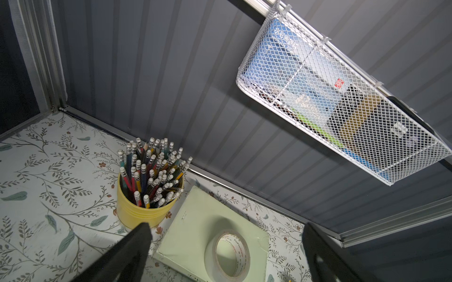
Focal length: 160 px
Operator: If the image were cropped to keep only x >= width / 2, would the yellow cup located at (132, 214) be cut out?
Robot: yes
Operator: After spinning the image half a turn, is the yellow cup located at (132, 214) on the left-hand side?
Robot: no
